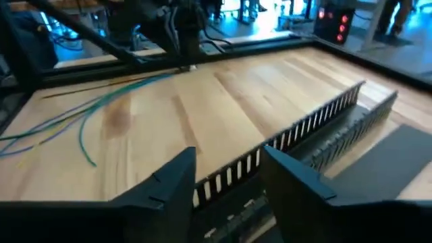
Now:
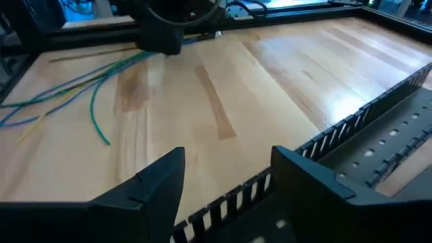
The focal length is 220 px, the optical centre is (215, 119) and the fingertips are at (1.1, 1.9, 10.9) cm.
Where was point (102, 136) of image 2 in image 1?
[89, 159]
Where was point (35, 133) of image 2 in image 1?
[31, 160]
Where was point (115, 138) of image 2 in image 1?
[100, 161]
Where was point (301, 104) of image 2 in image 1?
[257, 123]
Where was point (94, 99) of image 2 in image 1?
[82, 129]
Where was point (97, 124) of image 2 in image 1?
[85, 150]
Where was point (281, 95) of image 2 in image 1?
[242, 117]
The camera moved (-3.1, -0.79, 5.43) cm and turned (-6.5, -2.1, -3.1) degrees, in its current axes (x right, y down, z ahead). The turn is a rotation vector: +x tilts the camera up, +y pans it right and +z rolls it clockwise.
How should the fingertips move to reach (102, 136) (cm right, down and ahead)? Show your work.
Match in image 1: (89, 159)
Lens distortion: small
With the camera's turn undone = (89, 159) rotated by (6.5, 2.1, 3.1) degrees = (100, 127)
Parallax in y = 127 - 136 = -9 px, too small to triangulate
Depth by eye: about 24.6 cm
Right of the camera: about -12.8 cm
Down from the camera: about 1.9 cm
From the fingertips = (right, down, depth) - fingertips = (-12.8, 1.9, 24.6) - (1.1, 1.9, 10.9) = (-13.9, 0.0, 13.7) cm
Would the fingertips close on that exact spot? no
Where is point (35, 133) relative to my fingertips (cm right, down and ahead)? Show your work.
Match in image 1: (31, 160)
Lens distortion: small
With the camera's turn undone = (31, 160) rotated by (6.5, 2.1, 3.1) degrees = (45, 124)
Parallax in x = 45 - 35 = 10 px
Pixels from centre = 45 - 215 = -170 px
Depth = (focal length * move right - pixels from centre * move ahead) / parallax = (220 * (-3.1) - (-170) * 5.43) / 10 = (-682 - (-923.1)) / 10 = 241.1 / 10 = 24.1 cm
Right of the camera: about -20.1 cm
Down from the camera: about 1.5 cm
From the fingertips = (right, down, depth) - fingertips = (-20.1, 1.5, 24.1) - (1.1, 1.9, 10.9) = (-21.2, -0.4, 13.2) cm
Would the fingertips close on that exact spot? no
